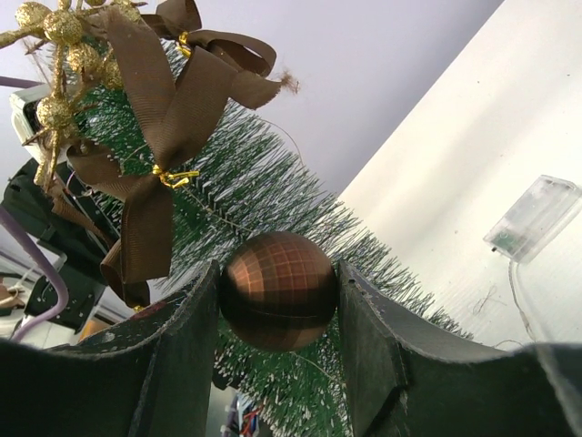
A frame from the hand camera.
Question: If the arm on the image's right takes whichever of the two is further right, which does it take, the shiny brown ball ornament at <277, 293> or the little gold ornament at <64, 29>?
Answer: the shiny brown ball ornament

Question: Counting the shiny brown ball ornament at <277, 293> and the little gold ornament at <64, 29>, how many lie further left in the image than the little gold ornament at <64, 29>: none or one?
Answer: none

